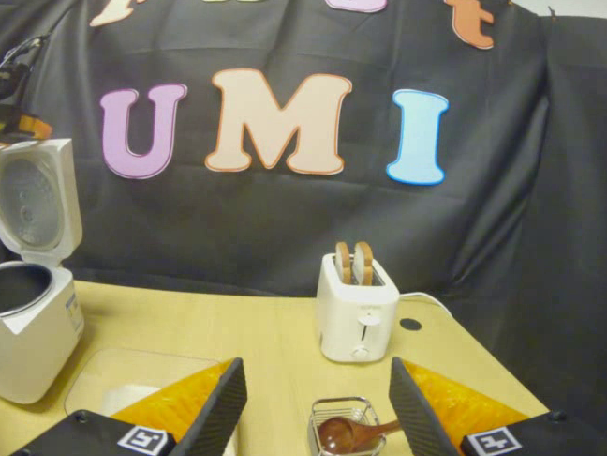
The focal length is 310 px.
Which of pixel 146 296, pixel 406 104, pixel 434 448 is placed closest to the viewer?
pixel 434 448

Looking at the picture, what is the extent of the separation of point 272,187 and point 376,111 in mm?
364

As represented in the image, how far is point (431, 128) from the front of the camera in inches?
29.08

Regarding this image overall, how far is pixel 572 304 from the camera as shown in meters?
0.572

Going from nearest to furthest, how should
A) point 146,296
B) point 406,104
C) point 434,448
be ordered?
1. point 434,448
2. point 146,296
3. point 406,104

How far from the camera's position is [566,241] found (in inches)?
24.69

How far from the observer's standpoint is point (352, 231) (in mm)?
798

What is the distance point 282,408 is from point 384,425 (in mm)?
187

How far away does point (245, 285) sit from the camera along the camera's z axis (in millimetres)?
827

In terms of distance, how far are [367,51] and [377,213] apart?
0.536m

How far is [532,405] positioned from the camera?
323 mm

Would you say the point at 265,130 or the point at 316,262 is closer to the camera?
the point at 265,130

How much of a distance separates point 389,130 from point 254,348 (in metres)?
0.685

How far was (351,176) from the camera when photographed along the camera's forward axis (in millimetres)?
769

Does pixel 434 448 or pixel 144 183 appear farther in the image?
pixel 144 183

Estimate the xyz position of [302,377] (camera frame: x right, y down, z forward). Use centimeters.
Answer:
(-0.7, 28.7, 44.7)

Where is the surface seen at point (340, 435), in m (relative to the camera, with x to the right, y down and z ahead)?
(0.034, 0.248, 0.240)

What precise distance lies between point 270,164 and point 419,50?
1.969 feet

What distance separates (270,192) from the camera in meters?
0.765

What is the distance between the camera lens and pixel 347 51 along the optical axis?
27.03 inches

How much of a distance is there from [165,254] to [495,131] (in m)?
1.068

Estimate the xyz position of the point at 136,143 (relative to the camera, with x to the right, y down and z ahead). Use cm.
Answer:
(-46.6, -27.0, 70.1)
